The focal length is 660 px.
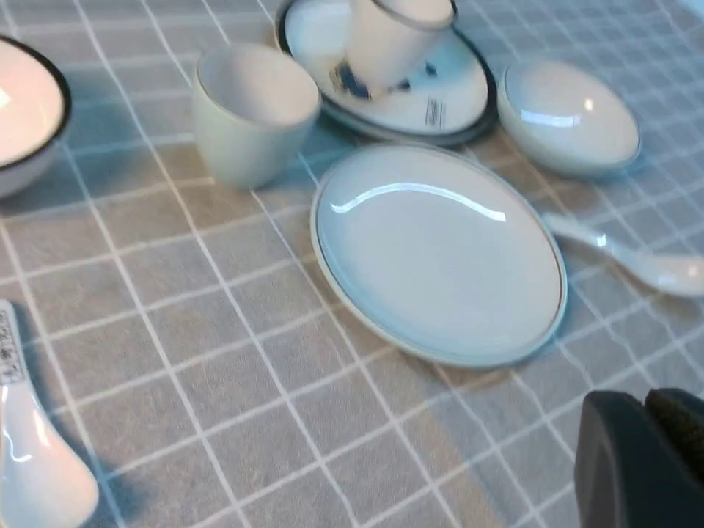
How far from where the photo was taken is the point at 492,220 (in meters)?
0.477

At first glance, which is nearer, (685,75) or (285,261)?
(285,261)

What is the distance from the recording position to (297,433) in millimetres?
354

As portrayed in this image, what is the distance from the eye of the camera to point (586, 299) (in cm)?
48.0

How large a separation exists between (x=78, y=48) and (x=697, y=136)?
1.912 ft

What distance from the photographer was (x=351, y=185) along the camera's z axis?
454 mm

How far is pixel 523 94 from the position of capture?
58.1 cm

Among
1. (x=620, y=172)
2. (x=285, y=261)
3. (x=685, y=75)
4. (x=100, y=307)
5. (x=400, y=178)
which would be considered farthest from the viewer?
(x=685, y=75)

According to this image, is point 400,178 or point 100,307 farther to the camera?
point 400,178

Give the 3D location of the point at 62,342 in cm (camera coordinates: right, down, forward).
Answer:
(-14.9, 4.1, 34.9)

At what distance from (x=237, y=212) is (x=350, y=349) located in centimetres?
11.9

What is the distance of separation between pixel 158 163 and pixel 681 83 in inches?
23.27

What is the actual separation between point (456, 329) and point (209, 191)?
0.602ft

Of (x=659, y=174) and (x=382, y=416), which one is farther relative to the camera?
(x=659, y=174)

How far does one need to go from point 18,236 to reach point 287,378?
0.169 m

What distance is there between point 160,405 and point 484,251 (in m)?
0.240

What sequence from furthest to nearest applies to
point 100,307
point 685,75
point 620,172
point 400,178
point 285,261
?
point 685,75 > point 620,172 > point 400,178 > point 285,261 > point 100,307

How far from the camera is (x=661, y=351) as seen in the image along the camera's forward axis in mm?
471

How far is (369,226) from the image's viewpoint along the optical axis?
444mm

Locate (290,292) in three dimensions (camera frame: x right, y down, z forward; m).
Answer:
(-0.038, 0.018, 0.407)

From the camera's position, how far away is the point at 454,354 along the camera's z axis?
0.401 meters

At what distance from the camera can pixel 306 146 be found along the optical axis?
0.491 meters

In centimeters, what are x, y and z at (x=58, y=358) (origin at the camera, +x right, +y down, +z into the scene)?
(-14.8, 4.8, 34.3)
